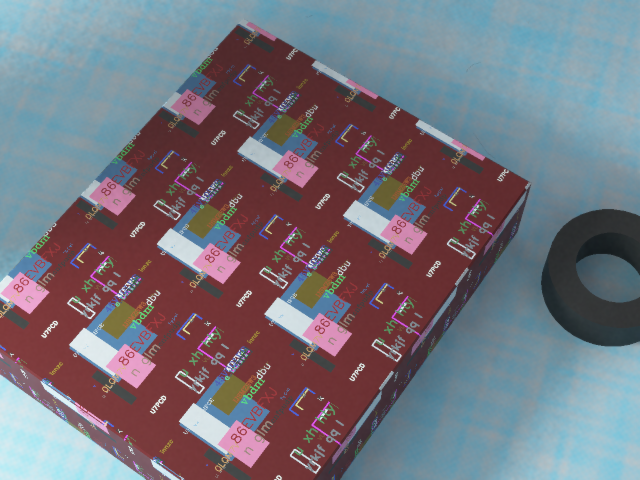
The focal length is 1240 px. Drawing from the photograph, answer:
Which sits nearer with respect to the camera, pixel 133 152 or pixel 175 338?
pixel 175 338

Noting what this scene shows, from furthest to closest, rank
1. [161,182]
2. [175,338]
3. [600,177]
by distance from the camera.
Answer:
[600,177] > [161,182] > [175,338]

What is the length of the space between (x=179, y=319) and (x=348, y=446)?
0.080 meters

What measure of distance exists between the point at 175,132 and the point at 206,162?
0.020 meters

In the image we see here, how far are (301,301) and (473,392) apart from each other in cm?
8.4

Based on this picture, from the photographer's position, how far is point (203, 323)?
1.539ft

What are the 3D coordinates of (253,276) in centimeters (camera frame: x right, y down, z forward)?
(-2.6, 1.4, 47.9)

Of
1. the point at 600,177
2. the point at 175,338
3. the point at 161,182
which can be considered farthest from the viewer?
the point at 600,177

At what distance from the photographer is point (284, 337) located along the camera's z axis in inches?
18.36

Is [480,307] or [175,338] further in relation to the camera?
[480,307]

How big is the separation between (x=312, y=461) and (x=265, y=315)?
0.060 metres

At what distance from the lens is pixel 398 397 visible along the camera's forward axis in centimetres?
49.9

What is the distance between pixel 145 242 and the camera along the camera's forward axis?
486 millimetres

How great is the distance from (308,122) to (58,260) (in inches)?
4.57

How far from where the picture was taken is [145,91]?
22.50 inches

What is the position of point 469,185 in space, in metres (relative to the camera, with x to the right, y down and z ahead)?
(0.060, -0.022, 0.497)

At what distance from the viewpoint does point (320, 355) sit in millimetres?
463

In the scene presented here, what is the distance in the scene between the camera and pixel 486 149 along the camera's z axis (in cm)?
55.6

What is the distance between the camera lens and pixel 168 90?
1.876 feet

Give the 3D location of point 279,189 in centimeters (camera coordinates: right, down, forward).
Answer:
(-1.6, -2.0, 49.7)

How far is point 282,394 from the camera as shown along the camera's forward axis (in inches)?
17.94

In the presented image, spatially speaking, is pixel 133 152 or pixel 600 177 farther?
pixel 600 177

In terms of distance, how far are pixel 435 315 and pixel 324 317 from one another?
0.042m
